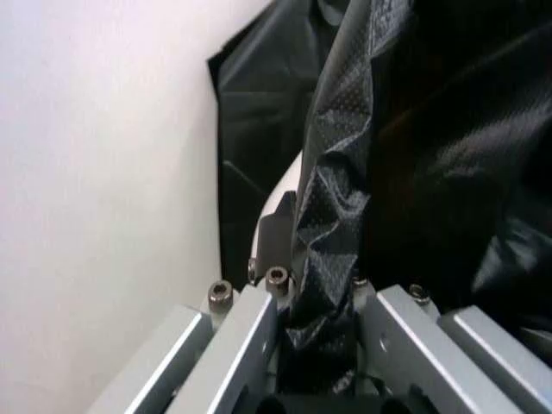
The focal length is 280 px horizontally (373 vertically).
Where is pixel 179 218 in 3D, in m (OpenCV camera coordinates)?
(-0.134, 0.009, 0.389)

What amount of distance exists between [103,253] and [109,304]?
2.37 inches

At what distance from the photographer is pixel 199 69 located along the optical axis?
0.344 m

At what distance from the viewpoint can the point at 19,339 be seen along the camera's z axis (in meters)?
0.362

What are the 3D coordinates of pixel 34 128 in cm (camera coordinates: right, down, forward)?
(-26.6, -6.8, 30.4)

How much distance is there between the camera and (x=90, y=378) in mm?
412

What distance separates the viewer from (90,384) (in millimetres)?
414

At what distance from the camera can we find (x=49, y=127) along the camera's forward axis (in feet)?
1.012

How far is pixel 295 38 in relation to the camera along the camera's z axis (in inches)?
13.27

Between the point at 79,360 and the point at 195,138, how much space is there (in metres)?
0.294

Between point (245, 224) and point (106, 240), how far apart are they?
18.3 cm

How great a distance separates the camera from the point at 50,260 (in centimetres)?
34.7

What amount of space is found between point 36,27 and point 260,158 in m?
0.254

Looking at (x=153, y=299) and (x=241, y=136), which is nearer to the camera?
(x=241, y=136)

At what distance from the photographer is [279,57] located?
335 mm

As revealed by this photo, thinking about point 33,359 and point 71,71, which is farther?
point 33,359

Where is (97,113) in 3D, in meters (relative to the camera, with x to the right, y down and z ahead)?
(-0.207, -0.084, 0.320)

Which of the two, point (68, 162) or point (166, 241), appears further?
point (166, 241)

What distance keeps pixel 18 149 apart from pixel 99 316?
0.187 meters

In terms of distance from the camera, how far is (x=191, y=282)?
423 mm

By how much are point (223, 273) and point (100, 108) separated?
0.215 meters
